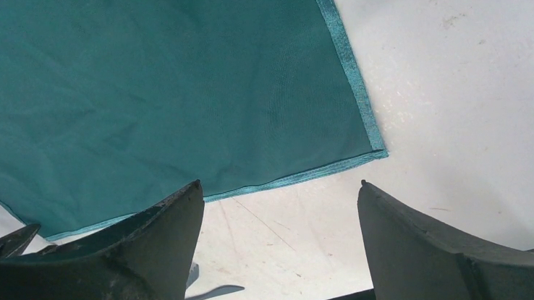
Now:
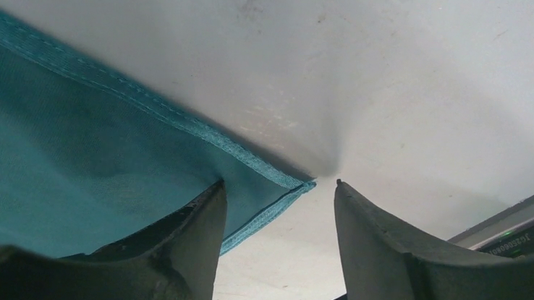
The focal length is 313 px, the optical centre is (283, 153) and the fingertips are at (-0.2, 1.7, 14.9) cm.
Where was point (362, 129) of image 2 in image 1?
[464, 124]
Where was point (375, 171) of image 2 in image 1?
[454, 163]
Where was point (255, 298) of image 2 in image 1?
[299, 257]
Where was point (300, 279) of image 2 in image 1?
[345, 252]
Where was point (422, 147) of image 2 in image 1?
[498, 156]
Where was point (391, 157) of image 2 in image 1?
[471, 155]
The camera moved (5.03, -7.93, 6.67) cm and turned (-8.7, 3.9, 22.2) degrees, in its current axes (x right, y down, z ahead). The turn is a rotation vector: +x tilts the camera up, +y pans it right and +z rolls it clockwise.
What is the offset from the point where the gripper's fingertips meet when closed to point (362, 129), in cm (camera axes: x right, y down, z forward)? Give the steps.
Match in image 1: (464, 124)
Lens distortion: small
Without the rotation = (464, 124) rotated by (8.7, -3.9, -22.2) degrees = (411, 14)
Disparity in y = 14 - 129 = -115 px
Pixels from centre = 14 - 153 = -139 px
Depth = (focal length * move down - pixels from centre * move ahead) / disparity = (313 * (-7.93) - (-139) * 6.67) / (-115) = (-2482.09 - (-927.13)) / (-115) = -1554.96 / (-115) = 13.5 cm
Right of the camera = (x - centre x) * depth / focal length = (362 - 283) * 13.5 / 313 = 3.4 cm
Down from the camera = (y - centre y) * depth / focal length = (129 - 153) * 13.5 / 313 = -1.0 cm
Offset = (right, down, depth) - fingertips = (3.4, -1.0, 13.5) - (-0.2, 1.7, 14.9) = (3.6, -2.7, -1.4) cm
Is that point where the fingertips would close? no
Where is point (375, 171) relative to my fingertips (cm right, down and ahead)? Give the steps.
Match in image 1: (454, 163)
Lens distortion: small
Without the rotation = (454, 163) rotated by (8.7, -3.9, -22.2) degrees = (413, 56)
Disparity in y = 56 - 171 = -115 px
Pixels from centre = 56 - 153 = -97 px
Depth = (focal length * move down - pixels from centre * move ahead) / disparity = (313 * (-7.93) - (-97) * 6.67) / (-115) = (-2482.09 - (-646.99)) / (-115) = -1835.1 / (-115) = 16.0 cm
Right of the camera = (x - centre x) * depth / focal length = (375 - 283) * 16.0 / 313 = 4.7 cm
Down from the camera = (y - centre y) * depth / focal length = (171 - 153) * 16.0 / 313 = 0.9 cm
Offset = (right, down, depth) - fingertips = (4.7, 0.9, 16.0) - (-0.2, 1.7, 14.9) = (4.9, -0.8, 1.1) cm
Is that point where the fingertips would close? maybe
